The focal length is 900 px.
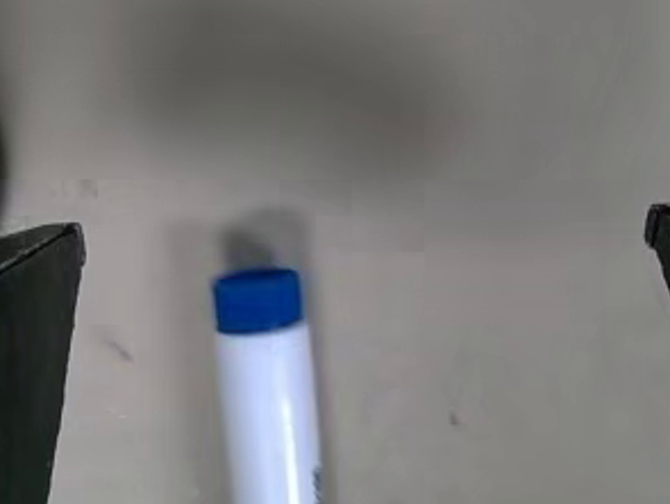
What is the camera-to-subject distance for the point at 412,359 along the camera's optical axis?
152 millimetres

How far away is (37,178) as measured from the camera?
0.15 m

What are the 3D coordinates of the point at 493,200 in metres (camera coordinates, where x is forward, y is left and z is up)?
(0.146, -0.025, 0.008)

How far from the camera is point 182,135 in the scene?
147 millimetres

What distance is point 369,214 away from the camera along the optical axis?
0.486 feet

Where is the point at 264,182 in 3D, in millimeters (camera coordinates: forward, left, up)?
(148, 12, 12)

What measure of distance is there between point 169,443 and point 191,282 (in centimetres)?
2.9

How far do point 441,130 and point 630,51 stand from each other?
0.105 feet

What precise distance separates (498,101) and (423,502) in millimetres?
68

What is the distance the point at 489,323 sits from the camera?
5.91 inches

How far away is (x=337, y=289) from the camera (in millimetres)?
151

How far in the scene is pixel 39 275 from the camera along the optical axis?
88 mm

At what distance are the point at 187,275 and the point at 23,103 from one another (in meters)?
0.04

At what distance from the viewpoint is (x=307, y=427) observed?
15.2 centimetres

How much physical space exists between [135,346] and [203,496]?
29 mm

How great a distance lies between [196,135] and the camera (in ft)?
0.48

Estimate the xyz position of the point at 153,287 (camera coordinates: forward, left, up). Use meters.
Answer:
(0.153, 0.031, -0.006)
